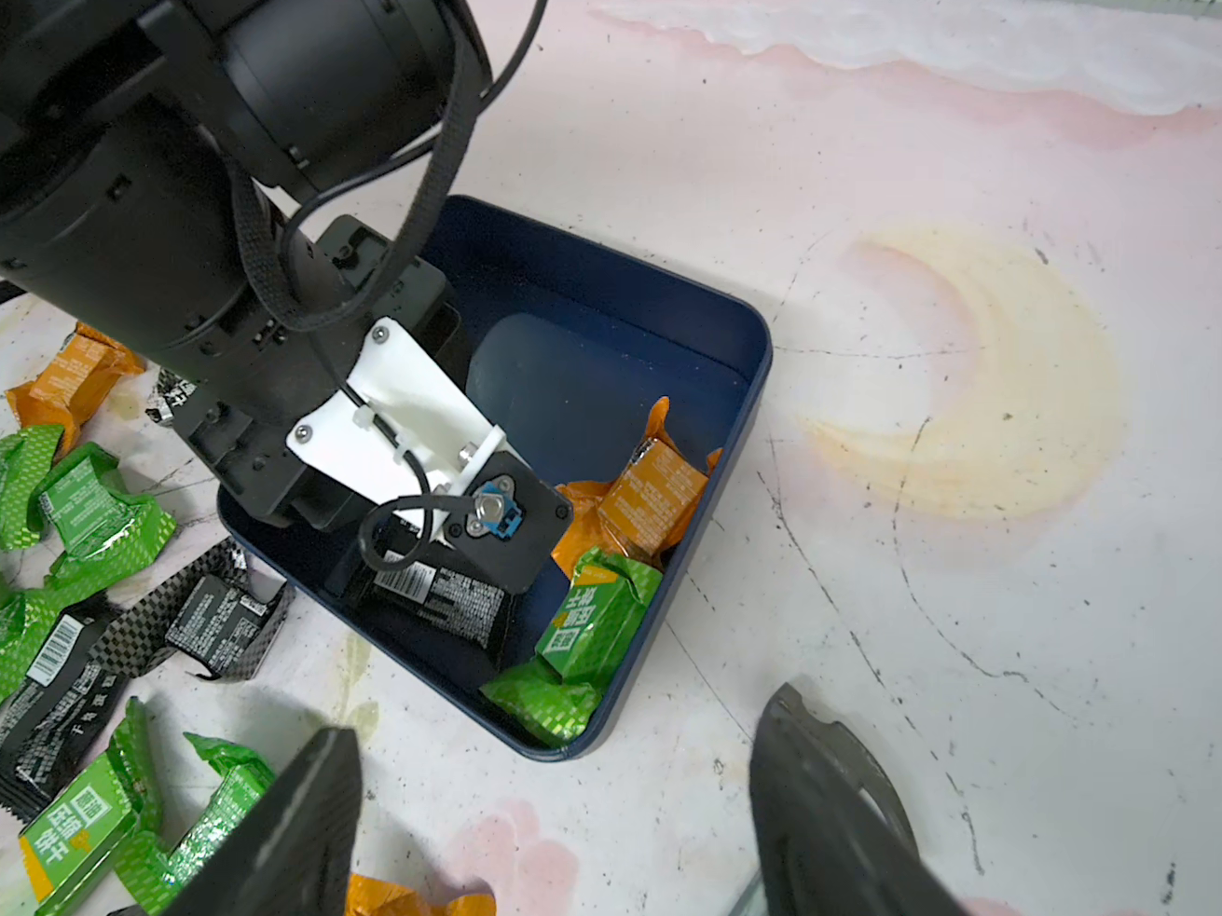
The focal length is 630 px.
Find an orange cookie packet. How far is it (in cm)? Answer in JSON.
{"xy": [634, 514], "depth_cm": 27.2}
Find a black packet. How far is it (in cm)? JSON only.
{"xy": [49, 720], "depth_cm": 27.5}
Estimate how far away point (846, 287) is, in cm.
32.7
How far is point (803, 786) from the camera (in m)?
0.08
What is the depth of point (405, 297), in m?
0.23
